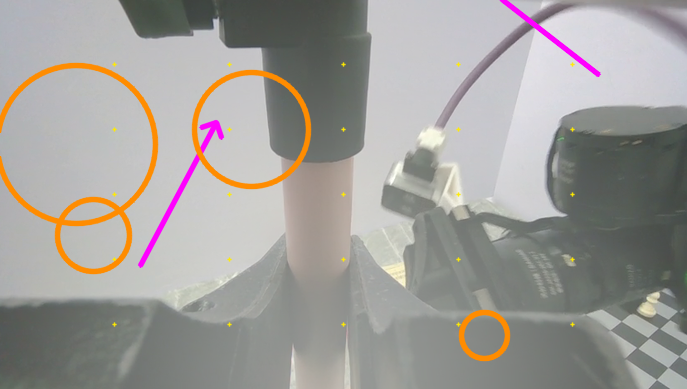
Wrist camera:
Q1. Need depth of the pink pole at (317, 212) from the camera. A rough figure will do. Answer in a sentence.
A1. Looking through the camera, the pink pole at (317, 212) is about 10cm away.

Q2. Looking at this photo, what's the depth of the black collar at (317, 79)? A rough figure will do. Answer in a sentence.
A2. The camera is separated from the black collar at (317, 79) by 8cm.

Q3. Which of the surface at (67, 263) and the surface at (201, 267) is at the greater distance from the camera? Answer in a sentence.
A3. When the surface at (67, 263) and the surface at (201, 267) are compared by camera distance, the farther is the surface at (201, 267).

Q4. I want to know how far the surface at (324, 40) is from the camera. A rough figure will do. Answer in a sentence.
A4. Seen from the camera, the surface at (324, 40) lies at a depth of 8cm.

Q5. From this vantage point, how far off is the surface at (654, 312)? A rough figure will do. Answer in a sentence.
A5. The surface at (654, 312) has a depth from the camera of 57cm.

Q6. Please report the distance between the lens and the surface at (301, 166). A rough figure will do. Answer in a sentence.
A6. The camera is separated from the surface at (301, 166) by 9cm.

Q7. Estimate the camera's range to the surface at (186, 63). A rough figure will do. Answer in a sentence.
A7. The z-distance from the camera to the surface at (186, 63) is 49cm.

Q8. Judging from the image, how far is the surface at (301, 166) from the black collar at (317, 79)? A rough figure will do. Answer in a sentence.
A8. As the crow flies, the surface at (301, 166) to the black collar at (317, 79) is 2cm.

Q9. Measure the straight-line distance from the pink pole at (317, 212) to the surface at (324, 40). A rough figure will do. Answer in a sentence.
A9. The distance of the pink pole at (317, 212) from the surface at (324, 40) is about 4cm.

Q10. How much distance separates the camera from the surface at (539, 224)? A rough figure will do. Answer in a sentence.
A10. The depth of the surface at (539, 224) is 23cm.

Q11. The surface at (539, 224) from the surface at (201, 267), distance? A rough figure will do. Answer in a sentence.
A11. A string stretched from the surface at (539, 224) to the surface at (201, 267) would measure 57cm.

